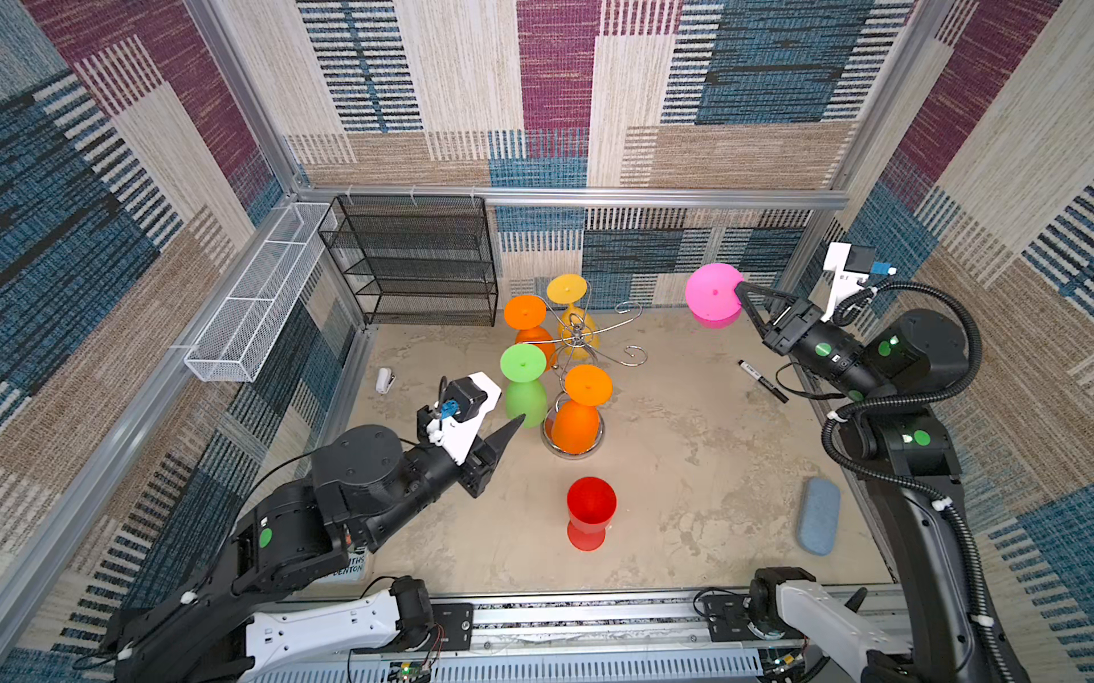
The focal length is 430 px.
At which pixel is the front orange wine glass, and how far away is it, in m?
(575, 428), 0.730 m
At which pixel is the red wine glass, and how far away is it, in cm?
(592, 501), 76.0 cm
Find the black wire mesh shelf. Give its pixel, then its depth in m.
(408, 260), 1.126 m
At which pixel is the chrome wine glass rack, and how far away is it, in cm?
(590, 453), 96.0 cm
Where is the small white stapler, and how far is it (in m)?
(385, 375), 1.056 m
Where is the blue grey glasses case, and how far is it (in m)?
(819, 512), 0.844 m
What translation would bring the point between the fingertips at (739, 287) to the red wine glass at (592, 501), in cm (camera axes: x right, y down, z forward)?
-17.5, 34.7, 19.5
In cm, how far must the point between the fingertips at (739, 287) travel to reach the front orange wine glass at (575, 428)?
33.9
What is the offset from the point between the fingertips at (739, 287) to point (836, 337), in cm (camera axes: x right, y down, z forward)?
7.9, 6.8, -7.2
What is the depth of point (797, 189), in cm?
99.3
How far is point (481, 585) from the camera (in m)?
0.798
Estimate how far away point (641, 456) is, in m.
0.955
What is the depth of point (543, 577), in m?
0.803
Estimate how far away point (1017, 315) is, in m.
0.613
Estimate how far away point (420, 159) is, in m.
0.916
